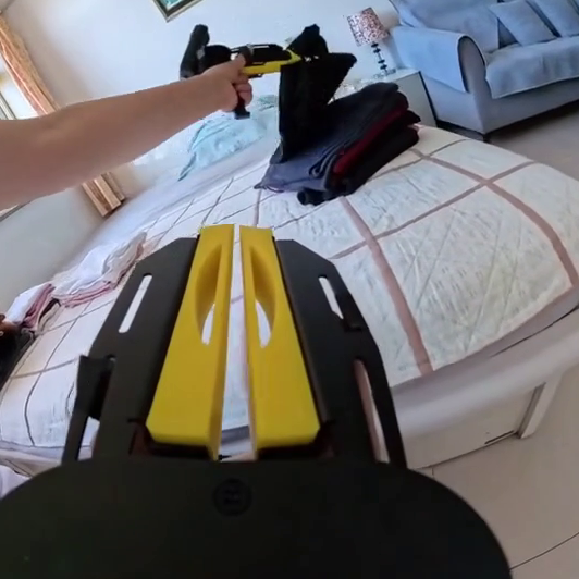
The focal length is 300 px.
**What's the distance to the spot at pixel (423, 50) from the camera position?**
1.50 m

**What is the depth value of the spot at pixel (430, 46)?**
1.40 m

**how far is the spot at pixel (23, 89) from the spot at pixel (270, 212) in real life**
2.75 m

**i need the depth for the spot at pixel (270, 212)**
0.69 m

